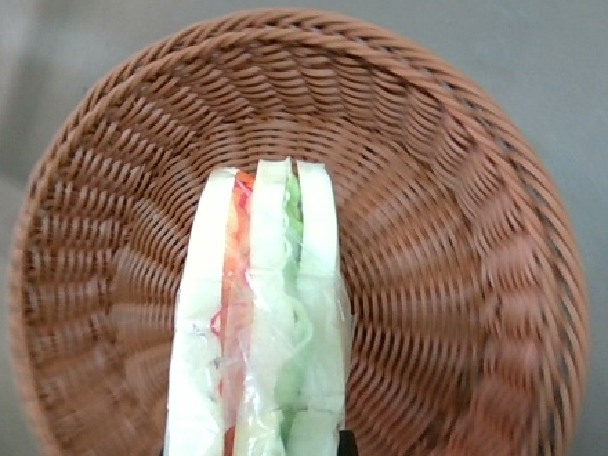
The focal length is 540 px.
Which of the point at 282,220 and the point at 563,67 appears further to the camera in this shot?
the point at 563,67

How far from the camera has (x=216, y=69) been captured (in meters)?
0.278

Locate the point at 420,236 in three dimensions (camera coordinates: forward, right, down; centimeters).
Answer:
(27.4, 5.9, 0.5)

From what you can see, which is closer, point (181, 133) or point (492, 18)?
point (492, 18)

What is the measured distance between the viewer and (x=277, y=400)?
0.130 m

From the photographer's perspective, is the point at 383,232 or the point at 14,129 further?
the point at 14,129

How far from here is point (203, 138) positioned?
31.3 centimetres

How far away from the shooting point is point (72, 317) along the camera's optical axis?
1.034 feet

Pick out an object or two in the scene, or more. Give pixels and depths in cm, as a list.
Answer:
- sandwich (253, 393): 13.1 cm

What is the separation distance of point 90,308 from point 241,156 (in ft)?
0.433

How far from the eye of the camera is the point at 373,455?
279 millimetres

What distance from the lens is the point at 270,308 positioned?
0.148m

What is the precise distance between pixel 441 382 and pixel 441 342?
0.021m

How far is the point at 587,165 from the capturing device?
0.270 meters

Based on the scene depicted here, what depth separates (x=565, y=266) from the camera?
0.715 ft

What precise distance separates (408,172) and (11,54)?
286 mm

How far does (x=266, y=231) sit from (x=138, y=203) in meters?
0.186

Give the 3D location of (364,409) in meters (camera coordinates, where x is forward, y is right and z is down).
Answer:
(0.282, 0.032, 0.097)
